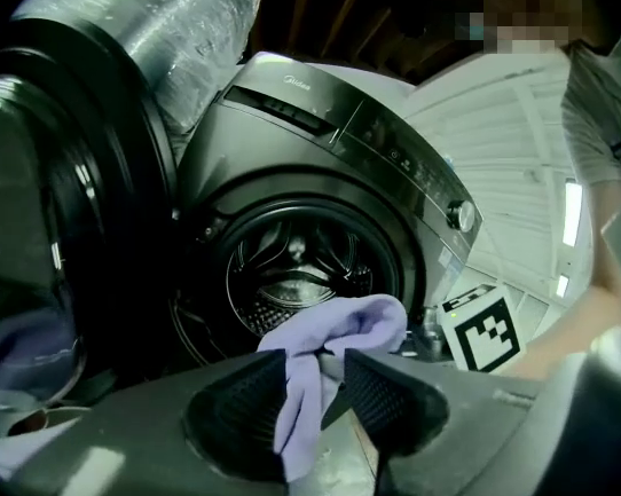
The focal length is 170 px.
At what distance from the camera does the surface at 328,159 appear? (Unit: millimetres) 237 mm
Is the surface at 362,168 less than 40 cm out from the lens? yes
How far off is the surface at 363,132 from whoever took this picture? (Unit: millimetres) 235 mm
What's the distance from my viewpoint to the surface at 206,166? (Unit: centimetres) 22.4 cm
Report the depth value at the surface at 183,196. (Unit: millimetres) 227 mm
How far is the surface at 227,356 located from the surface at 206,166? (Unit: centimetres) 35.8 cm
